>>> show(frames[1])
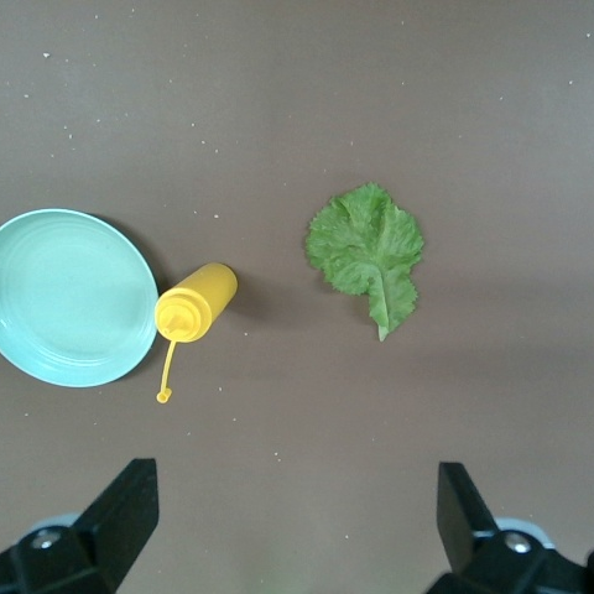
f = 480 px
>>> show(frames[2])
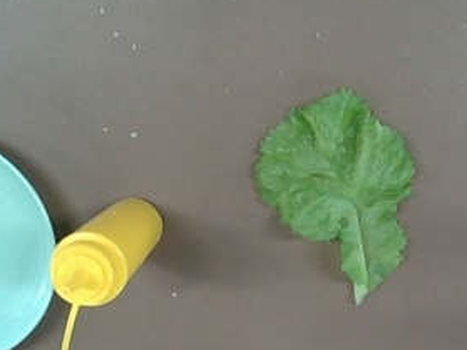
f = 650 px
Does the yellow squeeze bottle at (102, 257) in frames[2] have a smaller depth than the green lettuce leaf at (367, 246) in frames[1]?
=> yes
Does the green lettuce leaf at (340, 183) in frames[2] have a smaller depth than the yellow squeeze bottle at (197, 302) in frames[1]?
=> no
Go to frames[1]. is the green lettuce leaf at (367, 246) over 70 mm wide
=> yes
